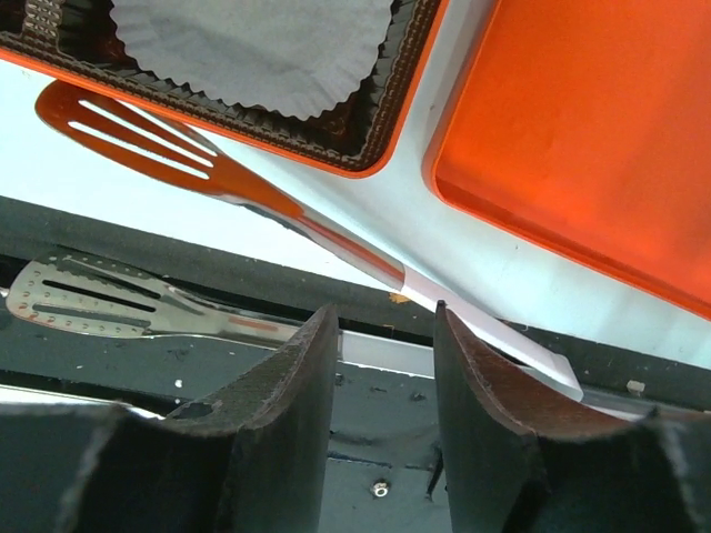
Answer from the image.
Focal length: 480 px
Question: Is pixel <706, 34> out past 49 cm from the camera? Answer yes or no.
Answer: no

Question: In the actual world, the orange spatula seen at <138, 139> is how far from pixel <308, 344>? Reply in plain English.
Answer: They're about 12.5 cm apart.

Question: Distance of the orange spatula seen at <138, 139> from the lens? Reply in plain English.
Answer: Roughly 18.9 cm from the viewpoint.

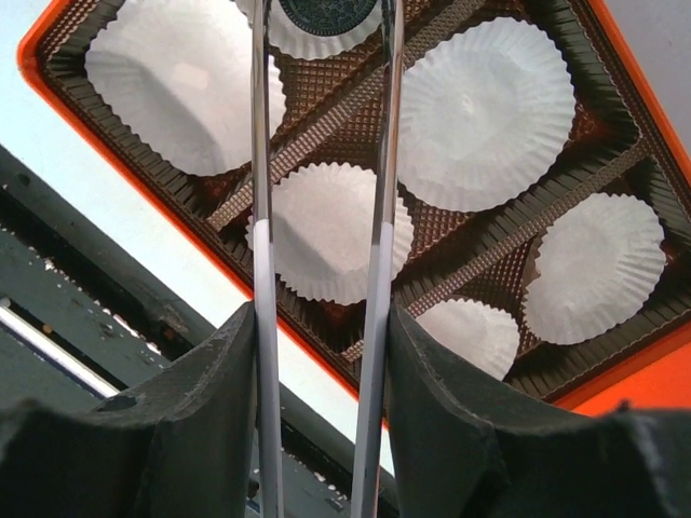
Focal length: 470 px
Question: Is pixel <425, 438> out past 12 cm from the camera? Answer yes or no.
Answer: no

Question: In the actual world, pixel <551, 128> is how far from pixel <445, 330>? Reply in plain English.
Answer: They're about 13.4 cm apart.

Question: Distance of pixel <551, 128> from the lens? Reply in plain English.
Answer: Roughly 24.4 cm from the viewpoint.

